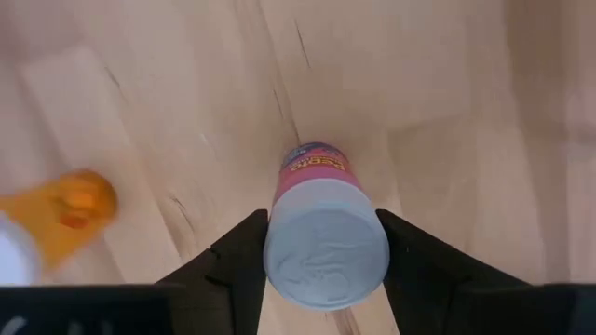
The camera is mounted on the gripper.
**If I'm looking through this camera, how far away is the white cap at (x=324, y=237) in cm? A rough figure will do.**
9 centimeters

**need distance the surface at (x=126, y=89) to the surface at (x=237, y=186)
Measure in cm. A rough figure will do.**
8 centimeters

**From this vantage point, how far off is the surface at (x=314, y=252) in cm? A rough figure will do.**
9 centimeters

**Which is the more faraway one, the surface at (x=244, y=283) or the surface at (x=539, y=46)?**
the surface at (x=539, y=46)

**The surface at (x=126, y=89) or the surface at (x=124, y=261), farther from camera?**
the surface at (x=124, y=261)

